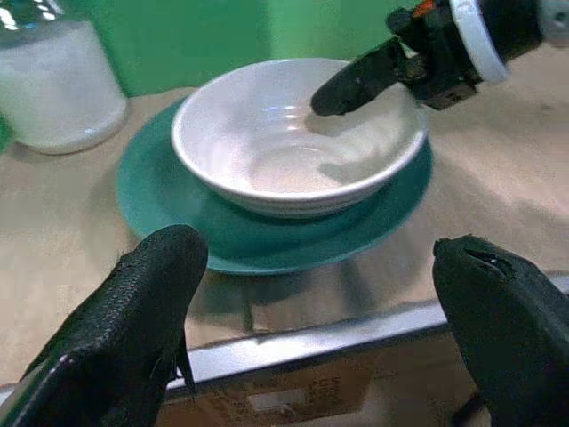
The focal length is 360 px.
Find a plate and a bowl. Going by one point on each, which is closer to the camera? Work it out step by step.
Plate: pixel (161, 195), depth ≈ 24.5 cm
Bowl: pixel (247, 132), depth ≈ 27.0 cm
Compare the depths: 24.5 < 27.0
Closer to the camera: plate
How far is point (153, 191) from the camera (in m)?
0.246
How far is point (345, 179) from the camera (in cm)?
24.9
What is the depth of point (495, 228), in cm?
23.0
